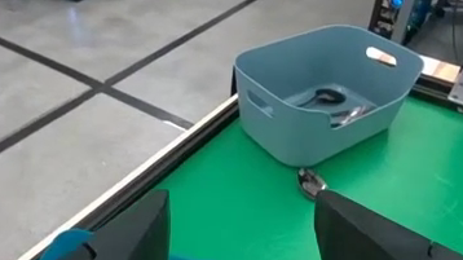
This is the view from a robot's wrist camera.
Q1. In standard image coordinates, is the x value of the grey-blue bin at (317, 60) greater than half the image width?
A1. yes

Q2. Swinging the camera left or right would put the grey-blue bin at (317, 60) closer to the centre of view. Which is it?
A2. right

